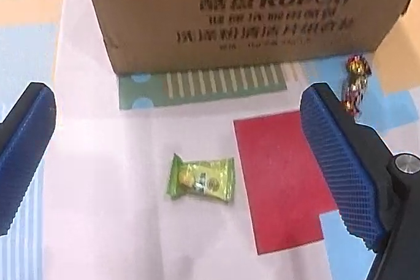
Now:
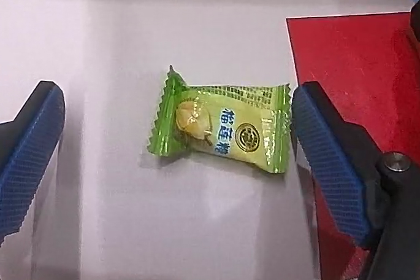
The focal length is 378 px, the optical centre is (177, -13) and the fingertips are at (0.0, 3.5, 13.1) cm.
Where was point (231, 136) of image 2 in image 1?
[205, 184]
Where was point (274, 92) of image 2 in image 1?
[226, 161]
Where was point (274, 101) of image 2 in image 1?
[227, 166]
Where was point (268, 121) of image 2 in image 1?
[224, 176]
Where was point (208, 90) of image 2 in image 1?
[193, 164]
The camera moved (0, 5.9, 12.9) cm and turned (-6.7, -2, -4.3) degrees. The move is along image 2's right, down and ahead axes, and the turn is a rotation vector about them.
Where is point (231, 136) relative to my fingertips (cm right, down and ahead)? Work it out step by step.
Same point in image 1: (205, 184)
Lens distortion: too large to triangulate
Depth ≈ 11.1 cm
Right of the camera ≈ 1.7 cm
Down from the camera ≈ 4.7 cm
Offset = (right, down, depth) - fingertips = (1.7, 4.7, 11.1) - (0.0, 3.5, 13.1) = (1.7, 1.2, -2.0) cm
Between the fingers? yes
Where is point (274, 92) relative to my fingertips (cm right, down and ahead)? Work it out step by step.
Same point in image 1: (226, 161)
Lens distortion: large, but it has little effect on this depth
Corrected for the turn = (226, 161) rotated by (6.7, 2, 4.3) degrees = (226, 114)
Parallax in x = 226 - 274 = -48 px
Pixels from centre = 226 - 177 = 49 px
Depth = (focal length * move right - pixels from centre * move ahead) / parallax = (378 * 0 - 49 * 12.9) / (-48) = (0 - 632.1) / (-48) = -632.1 / (-48) = 13.2 cm
Right of the camera ≈ 3.6 cm
Down from the camera ≈ 3.9 cm
Offset = (right, down, depth) - fingertips = (3.6, 3.9, 13.2) - (0.0, 3.5, 13.1) = (3.6, 0.4, 0.1) cm
Between the fingers? maybe
